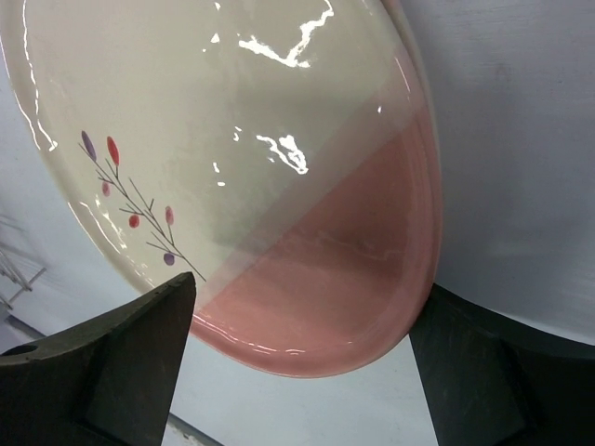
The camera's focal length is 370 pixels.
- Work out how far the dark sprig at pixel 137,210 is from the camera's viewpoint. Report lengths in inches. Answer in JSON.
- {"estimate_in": 7.6}
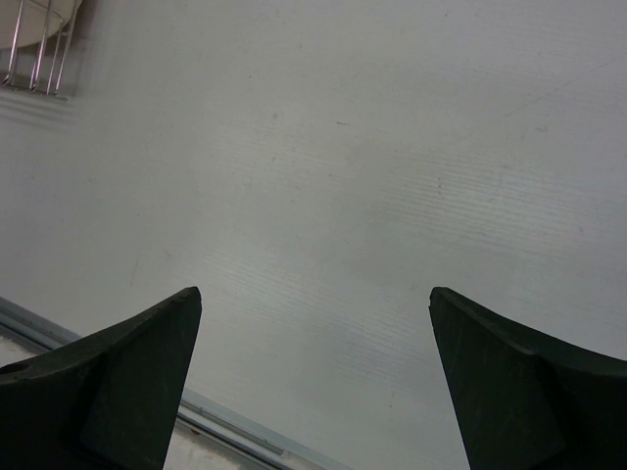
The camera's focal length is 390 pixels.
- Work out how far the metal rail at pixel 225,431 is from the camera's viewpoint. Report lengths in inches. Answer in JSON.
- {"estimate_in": 13.6}
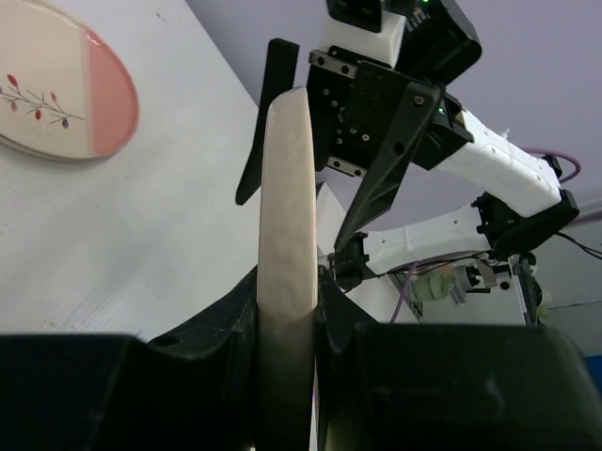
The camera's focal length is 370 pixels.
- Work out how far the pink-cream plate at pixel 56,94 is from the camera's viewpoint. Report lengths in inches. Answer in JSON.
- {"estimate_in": 17.2}
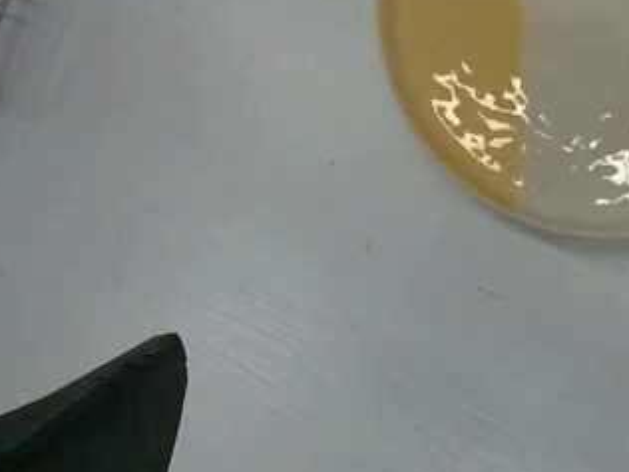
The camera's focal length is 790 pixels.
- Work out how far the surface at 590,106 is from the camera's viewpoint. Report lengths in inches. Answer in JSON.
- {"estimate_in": 12.2}
